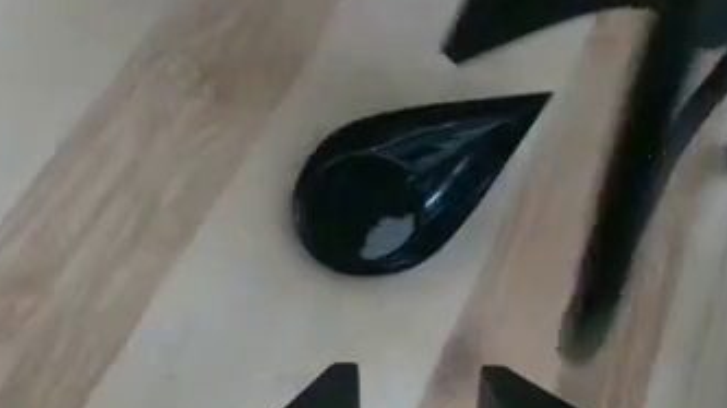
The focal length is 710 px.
**Determine whether the point at (389, 105) or the point at (584, 51) is closer to the camera. Tell me briefly.**
It looks like the point at (389, 105) is nearer.

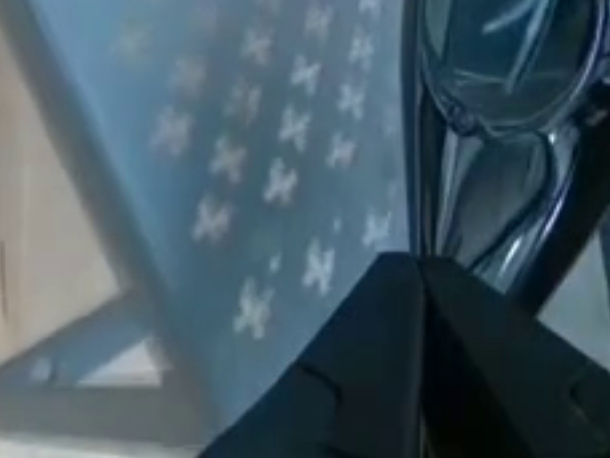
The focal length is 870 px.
**Determine whether the point at (9, 172) or the point at (276, 312) is closer to the camera. Tell me briefly.**
It looks like the point at (276, 312) is nearer.

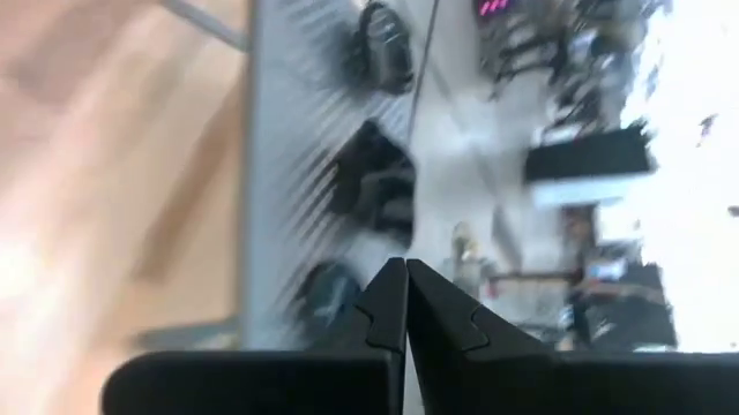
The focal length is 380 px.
**Determine whether the point at (83, 361) or the point at (203, 65) is closer to the camera. Tell me briefly.**
It looks like the point at (83, 361) is nearer.

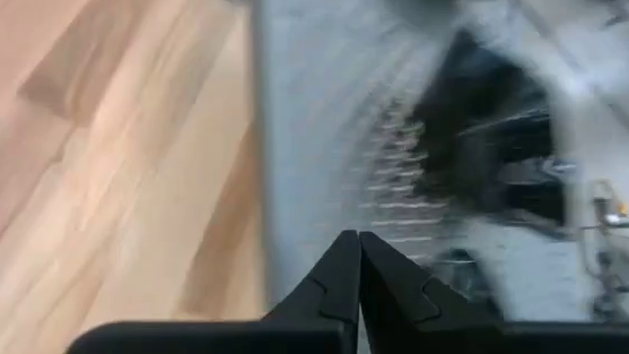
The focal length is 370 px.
**Determine whether the point at (270, 74) or the point at (63, 28) is closer to the camera. Tell me briefly.**
It looks like the point at (270, 74) is nearer.

